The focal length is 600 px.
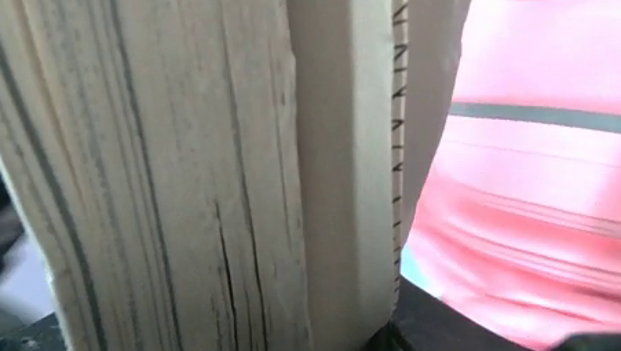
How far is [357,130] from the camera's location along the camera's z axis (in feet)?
0.241

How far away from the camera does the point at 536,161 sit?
0.358 m

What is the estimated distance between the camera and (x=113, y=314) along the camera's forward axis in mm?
65

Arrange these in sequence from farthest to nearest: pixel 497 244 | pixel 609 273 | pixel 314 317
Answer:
pixel 497 244 → pixel 609 273 → pixel 314 317

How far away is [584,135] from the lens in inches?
13.27

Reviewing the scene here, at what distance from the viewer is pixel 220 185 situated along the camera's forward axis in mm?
65

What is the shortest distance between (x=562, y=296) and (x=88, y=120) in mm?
324

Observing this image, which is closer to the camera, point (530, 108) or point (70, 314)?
point (70, 314)

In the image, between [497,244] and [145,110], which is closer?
[145,110]

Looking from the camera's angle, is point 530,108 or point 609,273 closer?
point 609,273

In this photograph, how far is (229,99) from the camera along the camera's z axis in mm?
63

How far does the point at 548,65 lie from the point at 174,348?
1.153 feet

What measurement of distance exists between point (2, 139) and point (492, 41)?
39.7 centimetres

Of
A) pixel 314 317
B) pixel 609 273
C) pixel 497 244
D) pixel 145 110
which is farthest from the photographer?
pixel 497 244

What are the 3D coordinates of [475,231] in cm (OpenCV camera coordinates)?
(10.3, 3.5, 38.0)

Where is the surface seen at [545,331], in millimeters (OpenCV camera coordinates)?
(130, 86, 336)

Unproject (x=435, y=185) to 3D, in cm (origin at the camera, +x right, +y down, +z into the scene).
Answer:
(8.5, 0.7, 41.6)

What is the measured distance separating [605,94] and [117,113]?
331mm

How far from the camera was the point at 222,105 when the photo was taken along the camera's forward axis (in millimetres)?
63

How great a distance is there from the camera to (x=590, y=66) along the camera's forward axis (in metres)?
0.348

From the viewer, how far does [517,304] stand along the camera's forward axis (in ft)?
1.152

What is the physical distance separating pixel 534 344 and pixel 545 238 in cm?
6.0
